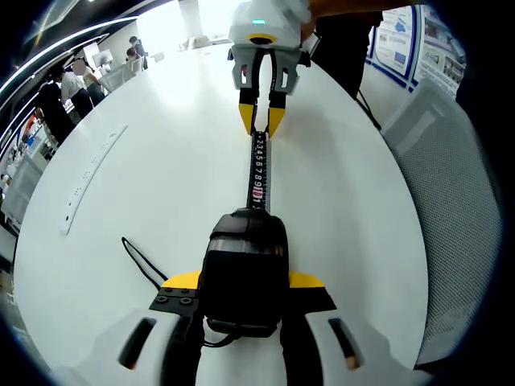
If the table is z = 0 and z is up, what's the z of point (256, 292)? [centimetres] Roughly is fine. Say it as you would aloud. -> Eight centimetres.
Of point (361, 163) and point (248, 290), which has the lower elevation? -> Point (361, 163).
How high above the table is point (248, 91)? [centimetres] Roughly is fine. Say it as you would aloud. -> Seven centimetres.
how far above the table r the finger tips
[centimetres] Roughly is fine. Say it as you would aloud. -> Three centimetres.
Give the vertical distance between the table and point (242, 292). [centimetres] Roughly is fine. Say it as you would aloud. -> Eight centimetres.
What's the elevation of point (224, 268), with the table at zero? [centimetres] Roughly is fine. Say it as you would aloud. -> Eight centimetres.
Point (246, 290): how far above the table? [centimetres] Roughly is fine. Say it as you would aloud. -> Eight centimetres.
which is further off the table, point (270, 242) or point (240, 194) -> Point (270, 242).
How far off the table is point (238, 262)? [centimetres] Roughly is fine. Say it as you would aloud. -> Eight centimetres.
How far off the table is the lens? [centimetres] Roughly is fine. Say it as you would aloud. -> Sixteen centimetres.
